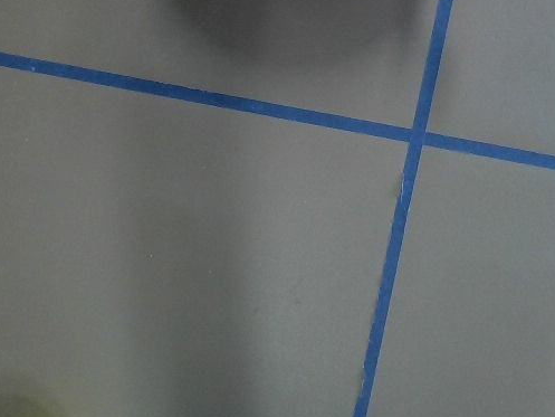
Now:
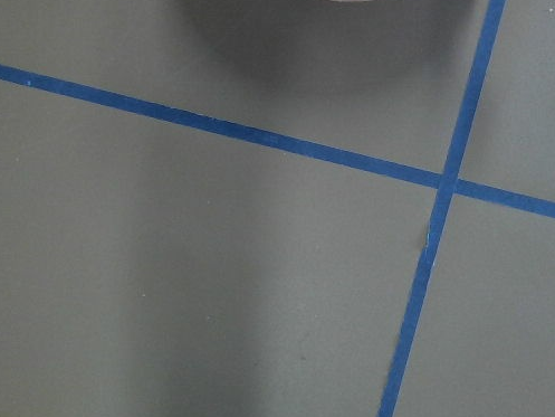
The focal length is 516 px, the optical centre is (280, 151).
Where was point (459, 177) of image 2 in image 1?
[427, 130]
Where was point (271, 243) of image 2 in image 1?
[263, 200]
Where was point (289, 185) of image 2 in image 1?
[276, 146]
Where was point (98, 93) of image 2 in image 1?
[97, 73]
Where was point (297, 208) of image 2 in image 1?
[284, 167]
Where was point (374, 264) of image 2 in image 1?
[356, 213]
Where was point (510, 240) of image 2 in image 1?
[476, 184]
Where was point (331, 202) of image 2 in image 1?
[314, 160]
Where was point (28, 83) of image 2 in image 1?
[31, 68]
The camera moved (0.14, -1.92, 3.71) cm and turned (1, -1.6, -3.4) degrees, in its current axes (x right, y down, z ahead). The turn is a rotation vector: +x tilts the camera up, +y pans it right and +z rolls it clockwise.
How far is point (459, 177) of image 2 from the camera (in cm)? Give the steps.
In image 1: (427, 130)
Lens distortion: small
Corrected for the turn = (427, 130) rotated by (-1, 1.6, 3.4) degrees = (443, 148)
Shift in y = 148 − 177 = -29 px
Pixels from centre = 148 − 151 = -3 px
Depth = (focal length × move down − pixels from centre × move ahead) / shift = (516 × (-1.92) − (-3) × 3.71) / (-29) = (-990.72 − (-11.13)) / (-29) = -979.59 / (-29) = 33.8 cm
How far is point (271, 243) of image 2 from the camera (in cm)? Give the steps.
In image 1: (263, 200)
Lens distortion: small
Corrected for the turn = (263, 200) rotated by (-1, 1.6, 3.4) degrees = (274, 208)
Shift in y = 208 − 243 = -35 px
Pixels from centre = 208 − 151 = 57 px
Depth = (focal length × move down − pixels from centre × move ahead) / shift = (516 × (-1.92) − 57 × 3.71) / (-35) = (-990.72 − 211.47) / (-35) = -1202.19 / (-35) = 34.3 cm
